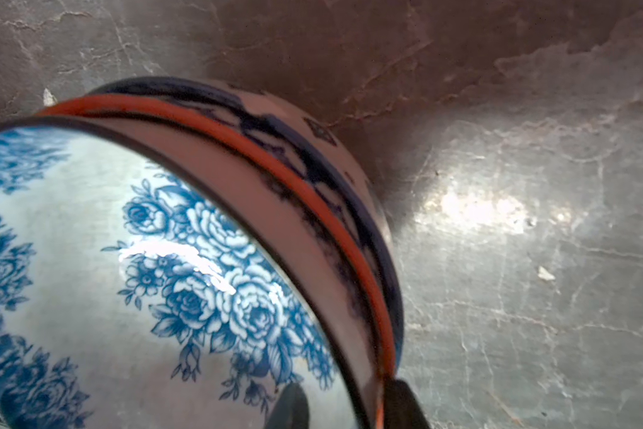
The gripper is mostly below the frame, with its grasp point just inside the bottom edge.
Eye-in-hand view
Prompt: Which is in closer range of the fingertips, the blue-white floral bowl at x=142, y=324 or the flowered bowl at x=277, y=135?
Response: the flowered bowl

